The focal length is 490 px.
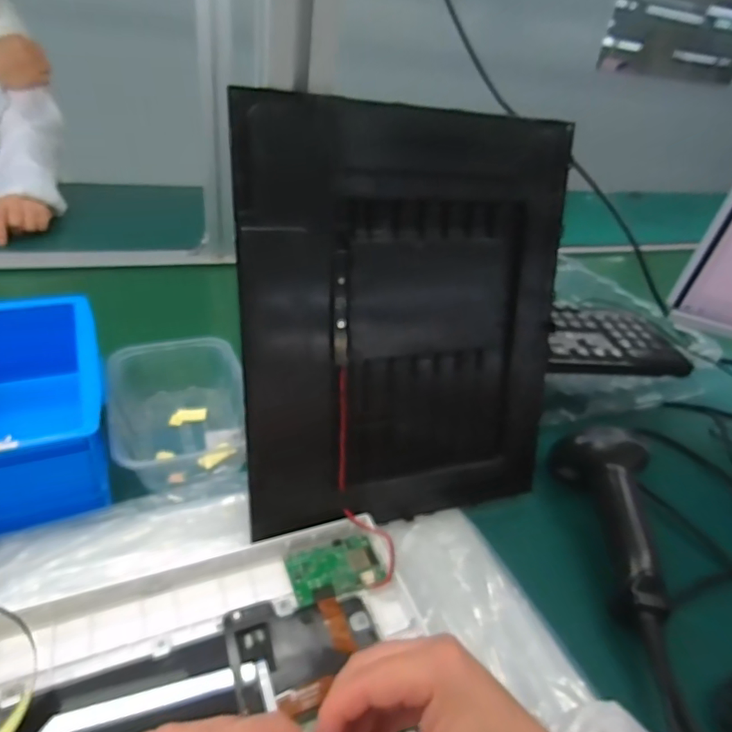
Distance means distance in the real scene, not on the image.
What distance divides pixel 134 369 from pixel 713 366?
65.1 cm

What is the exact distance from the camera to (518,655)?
32.0cm

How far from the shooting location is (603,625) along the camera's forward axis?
13.50 inches

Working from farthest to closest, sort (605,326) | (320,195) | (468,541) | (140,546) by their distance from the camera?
(605,326), (468,541), (140,546), (320,195)

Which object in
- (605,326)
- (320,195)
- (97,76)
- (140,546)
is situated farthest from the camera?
(97,76)

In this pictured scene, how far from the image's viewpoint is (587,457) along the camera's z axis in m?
0.429

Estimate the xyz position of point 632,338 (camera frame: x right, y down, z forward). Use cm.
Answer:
(28.4, -2.9, 53.7)

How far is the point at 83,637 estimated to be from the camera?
28.4 cm

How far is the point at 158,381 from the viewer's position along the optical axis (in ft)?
1.563

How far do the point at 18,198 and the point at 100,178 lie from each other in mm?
992

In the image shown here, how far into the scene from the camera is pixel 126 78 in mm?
1484

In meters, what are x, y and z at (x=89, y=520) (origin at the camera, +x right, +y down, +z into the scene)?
(-0.192, 0.107, 0.335)

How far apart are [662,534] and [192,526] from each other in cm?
39.3

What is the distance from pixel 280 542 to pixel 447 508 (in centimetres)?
14.2

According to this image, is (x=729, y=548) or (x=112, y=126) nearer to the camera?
(x=729, y=548)

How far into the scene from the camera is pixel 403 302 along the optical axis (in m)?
0.344

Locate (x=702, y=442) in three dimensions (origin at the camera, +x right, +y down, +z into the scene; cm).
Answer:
(36.7, 8.4, 55.2)

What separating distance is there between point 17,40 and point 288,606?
104.5 centimetres

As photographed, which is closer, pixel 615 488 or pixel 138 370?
pixel 615 488

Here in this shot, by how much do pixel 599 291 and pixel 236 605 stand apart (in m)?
0.659

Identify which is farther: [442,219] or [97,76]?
[97,76]

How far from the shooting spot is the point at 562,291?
2.602ft

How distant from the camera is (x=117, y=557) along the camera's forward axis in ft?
1.081
